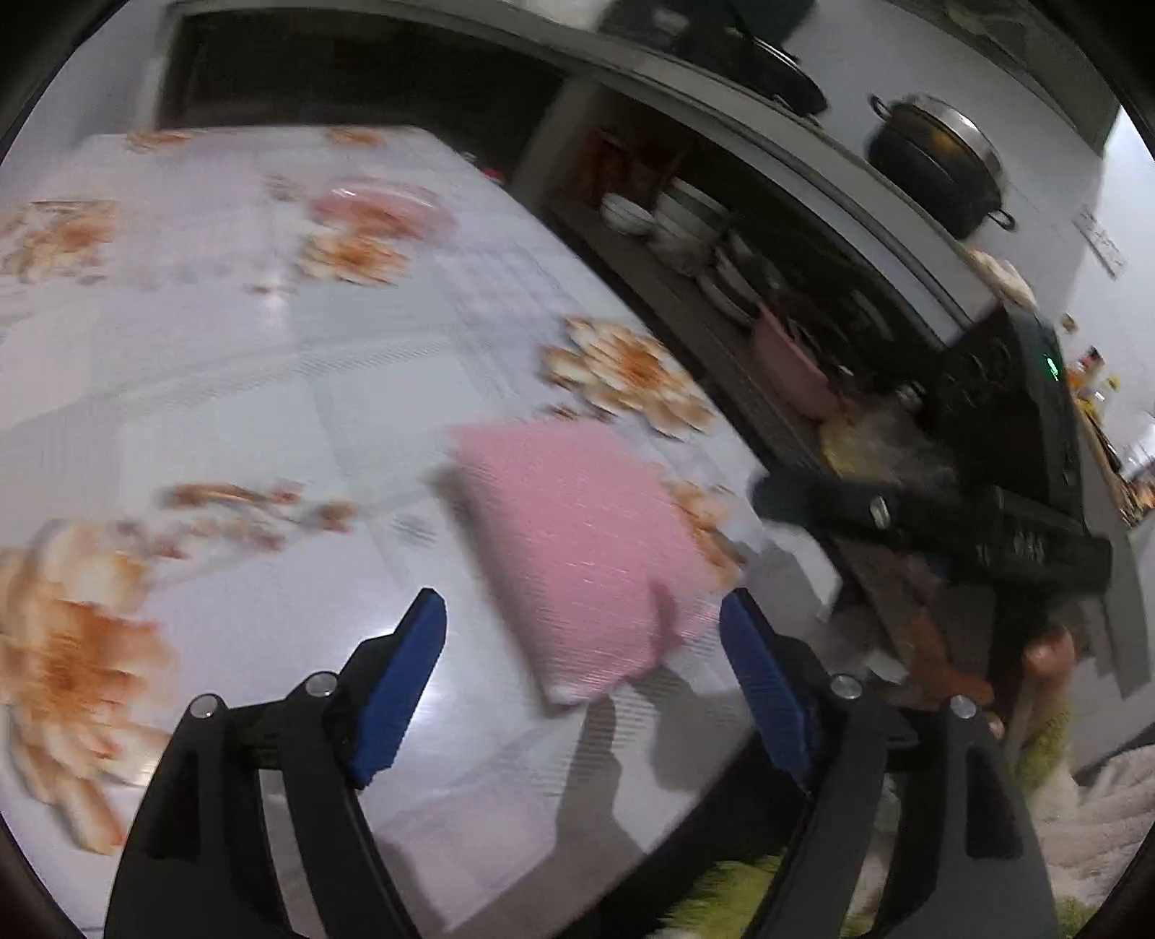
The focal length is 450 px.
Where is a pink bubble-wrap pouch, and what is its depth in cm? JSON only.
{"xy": [578, 535], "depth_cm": 15.1}
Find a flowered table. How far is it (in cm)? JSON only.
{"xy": [217, 376], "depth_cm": 14.1}
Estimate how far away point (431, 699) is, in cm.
12.2
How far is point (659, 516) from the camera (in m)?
0.178
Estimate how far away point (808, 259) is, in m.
0.860
